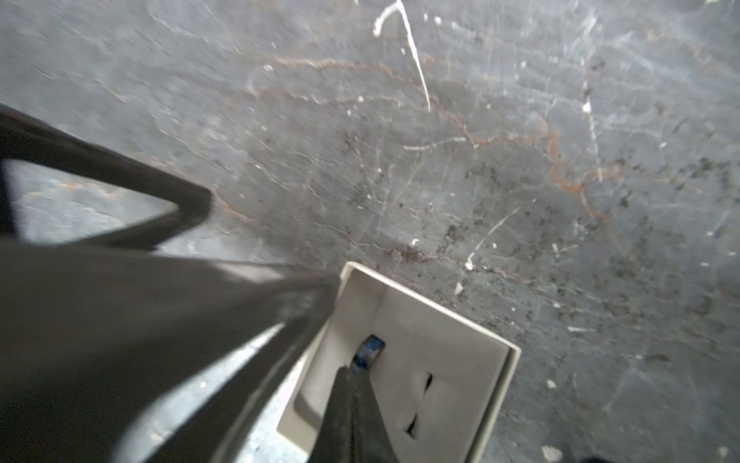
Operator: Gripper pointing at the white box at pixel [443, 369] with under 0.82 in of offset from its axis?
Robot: no
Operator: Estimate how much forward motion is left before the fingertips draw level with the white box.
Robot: 0.6 in
